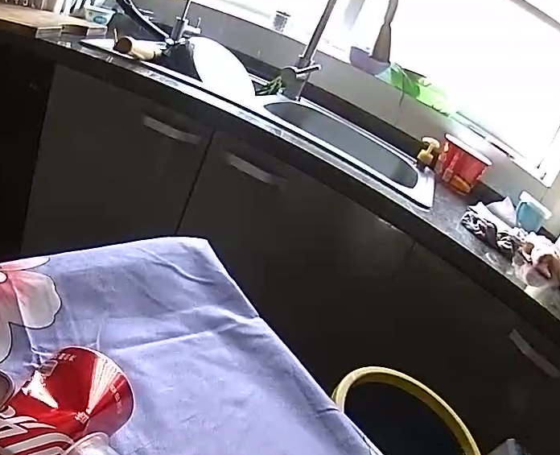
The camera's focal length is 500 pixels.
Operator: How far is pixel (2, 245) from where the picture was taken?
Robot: ~1.193 meters.
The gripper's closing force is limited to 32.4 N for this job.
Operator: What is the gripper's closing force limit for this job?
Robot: The closing force limit is 32.4 N.
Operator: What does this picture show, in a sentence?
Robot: It shows a kitchen with a cloth-covered table in front of a dark counter and sink.
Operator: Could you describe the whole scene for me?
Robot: A tilted view shows a kitchen with dark cabinets and a countertop running beneath a bright window. A sink and various household items line the counter. In the foreground is a table with a lavender floral cloth and a shiny red item on it, with a yellow-rimmed round container nearby.
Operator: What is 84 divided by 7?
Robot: 84 divided by 7 is 12.
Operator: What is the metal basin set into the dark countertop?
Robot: It is a kitchen sink.
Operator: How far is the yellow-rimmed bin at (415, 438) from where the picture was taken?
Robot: ~0.619 meters.
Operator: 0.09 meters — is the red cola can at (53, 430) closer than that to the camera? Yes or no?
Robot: No.
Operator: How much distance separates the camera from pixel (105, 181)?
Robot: ~1.014 meters.
